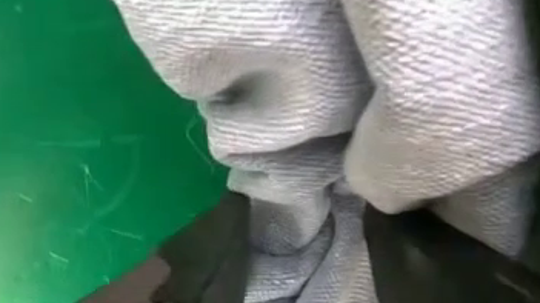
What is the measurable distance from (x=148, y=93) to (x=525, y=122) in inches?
4.48

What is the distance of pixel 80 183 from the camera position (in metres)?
0.147

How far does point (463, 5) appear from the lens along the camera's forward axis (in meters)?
0.064

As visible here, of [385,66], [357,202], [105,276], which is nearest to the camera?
[385,66]

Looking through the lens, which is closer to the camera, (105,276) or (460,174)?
(460,174)

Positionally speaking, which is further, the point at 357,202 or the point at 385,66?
the point at 357,202

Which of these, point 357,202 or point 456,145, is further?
point 357,202

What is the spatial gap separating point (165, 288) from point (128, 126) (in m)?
0.100

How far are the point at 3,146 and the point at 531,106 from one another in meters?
0.124

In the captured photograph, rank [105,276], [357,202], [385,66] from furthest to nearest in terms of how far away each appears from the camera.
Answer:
[105,276] → [357,202] → [385,66]

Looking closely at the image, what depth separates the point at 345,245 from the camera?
0.105 m

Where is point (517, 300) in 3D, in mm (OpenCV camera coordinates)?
(30, 18, 62)

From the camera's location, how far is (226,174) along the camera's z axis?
0.183 m

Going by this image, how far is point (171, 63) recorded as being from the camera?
8.0 centimetres

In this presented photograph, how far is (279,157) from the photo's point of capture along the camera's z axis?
8.9 centimetres

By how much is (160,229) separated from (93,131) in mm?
43

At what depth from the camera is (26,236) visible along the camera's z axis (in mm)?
140

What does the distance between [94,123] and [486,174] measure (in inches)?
4.39

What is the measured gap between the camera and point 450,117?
0.227 feet

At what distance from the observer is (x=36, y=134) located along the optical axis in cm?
13.6

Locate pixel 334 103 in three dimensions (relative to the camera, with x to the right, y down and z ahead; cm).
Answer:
(1.0, -0.8, 7.9)

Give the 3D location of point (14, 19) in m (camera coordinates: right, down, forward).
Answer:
(-0.067, -0.035, 0.126)

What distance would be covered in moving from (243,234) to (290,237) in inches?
0.56
